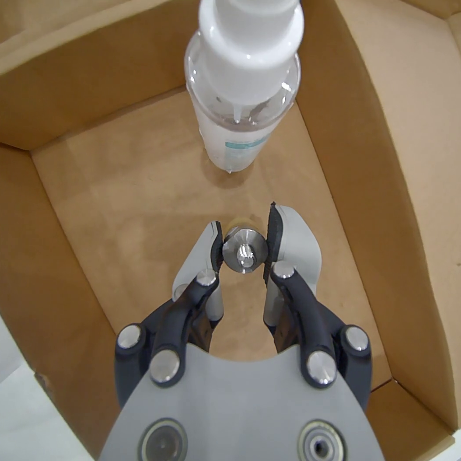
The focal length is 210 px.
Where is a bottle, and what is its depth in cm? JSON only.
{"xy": [242, 109], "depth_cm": 6.7}
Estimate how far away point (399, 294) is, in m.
0.14
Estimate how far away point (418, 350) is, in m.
0.14
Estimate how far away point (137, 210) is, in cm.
15.6
